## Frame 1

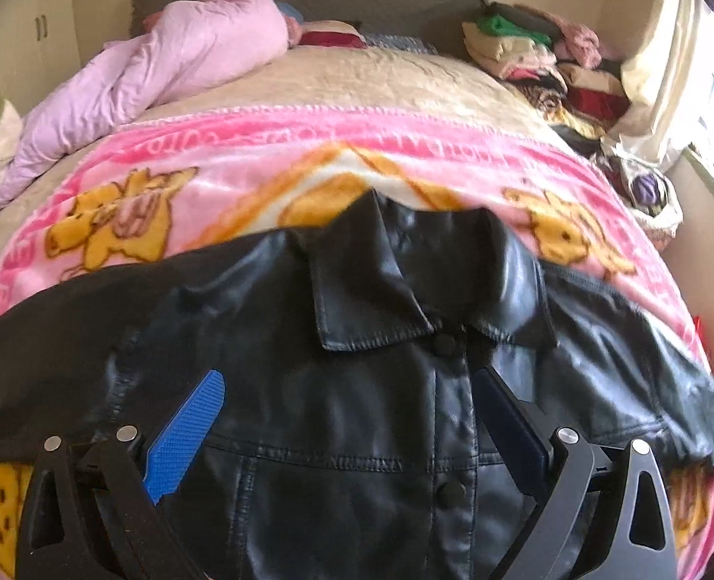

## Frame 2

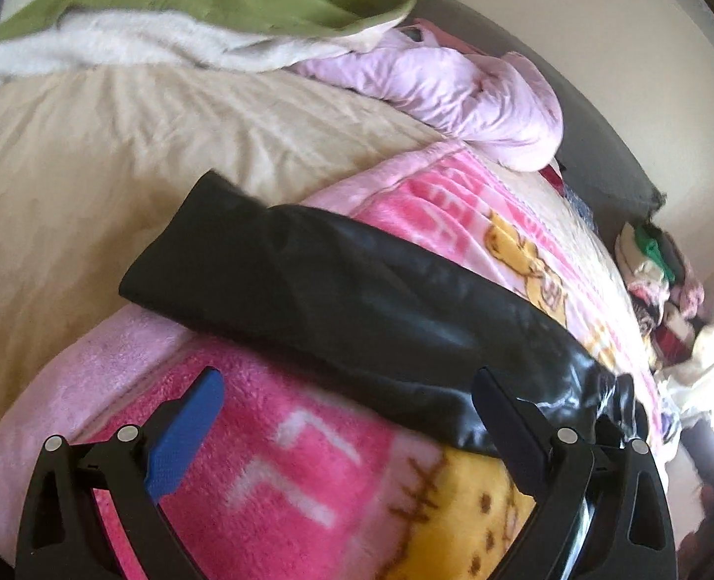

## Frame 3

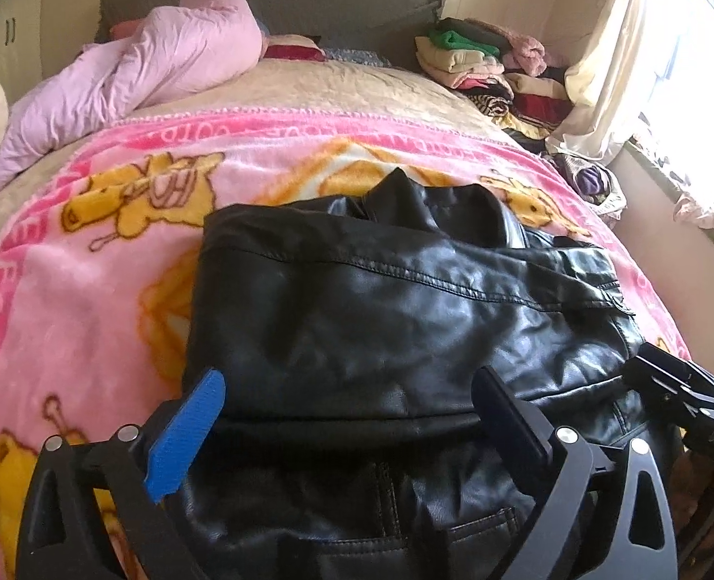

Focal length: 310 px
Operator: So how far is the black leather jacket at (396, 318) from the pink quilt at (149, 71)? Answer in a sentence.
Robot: A straight line from the black leather jacket at (396, 318) to the pink quilt at (149, 71) would be 29.8 inches long.
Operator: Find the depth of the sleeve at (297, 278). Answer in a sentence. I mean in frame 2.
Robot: The sleeve at (297, 278) appears at a camera distance of 6.1 inches.
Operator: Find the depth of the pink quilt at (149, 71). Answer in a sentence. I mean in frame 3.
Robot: From the lens, the pink quilt at (149, 71) is about 17.2 inches away.
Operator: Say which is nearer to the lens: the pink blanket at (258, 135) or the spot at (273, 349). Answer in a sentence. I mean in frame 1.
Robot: Of the pink blanket at (258, 135) and the spot at (273, 349), the shallower in depth is the spot at (273, 349).
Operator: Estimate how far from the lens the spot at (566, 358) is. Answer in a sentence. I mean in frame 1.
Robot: The spot at (566, 358) appears at a camera distance of 7.9 inches.
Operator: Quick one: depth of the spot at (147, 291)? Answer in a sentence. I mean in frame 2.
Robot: By my estimate, the spot at (147, 291) is 4.4 inches from the camera.
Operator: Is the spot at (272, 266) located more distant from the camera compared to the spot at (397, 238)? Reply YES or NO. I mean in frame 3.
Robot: NO
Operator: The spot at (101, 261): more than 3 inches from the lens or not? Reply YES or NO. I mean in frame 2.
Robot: YES
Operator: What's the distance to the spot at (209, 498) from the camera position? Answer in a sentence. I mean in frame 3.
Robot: Measured from the camera, the spot at (209, 498) is 4.4 inches away.
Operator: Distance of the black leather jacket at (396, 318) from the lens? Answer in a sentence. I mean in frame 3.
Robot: The depth of the black leather jacket at (396, 318) is 7.3 inches.
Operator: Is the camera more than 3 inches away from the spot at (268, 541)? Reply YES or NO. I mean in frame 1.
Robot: YES
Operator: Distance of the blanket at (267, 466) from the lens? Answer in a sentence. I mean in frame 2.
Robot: The blanket at (267, 466) is at a depth of 4.6 inches.
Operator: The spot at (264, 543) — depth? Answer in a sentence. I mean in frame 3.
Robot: The camera sees the spot at (264, 543) at a depth of 4.0 inches.
